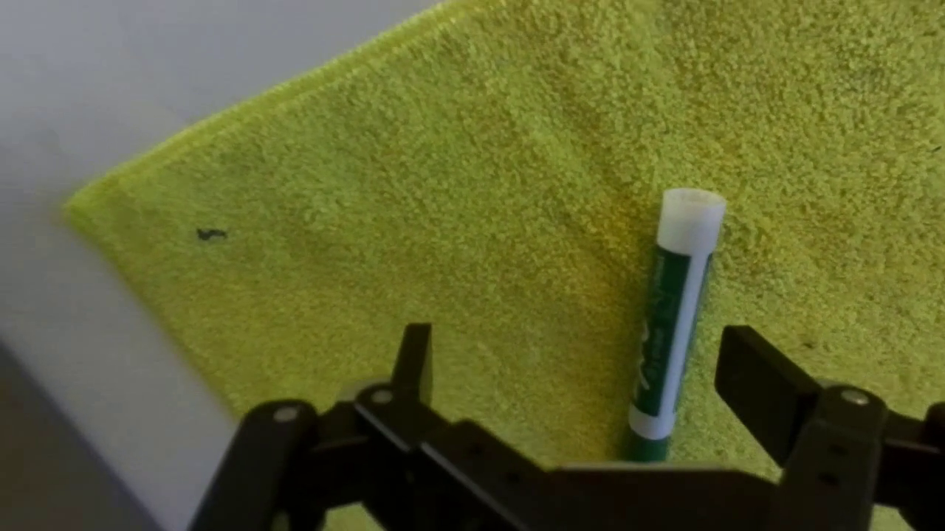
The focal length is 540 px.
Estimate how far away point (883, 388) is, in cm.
20.8
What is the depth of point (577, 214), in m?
0.19
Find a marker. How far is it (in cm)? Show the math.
Location: (672, 324)
Opposite edges: (644, 321), (695, 330)
Size in pixels = √((695 - 644)² + (330 - 321)²) = 52 px
Physical size ≈ 1.7 cm
Depth = focal length · physical size / size in pixels = 540 · 1.7 / 52 = 17.7 cm
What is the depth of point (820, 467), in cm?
8.7
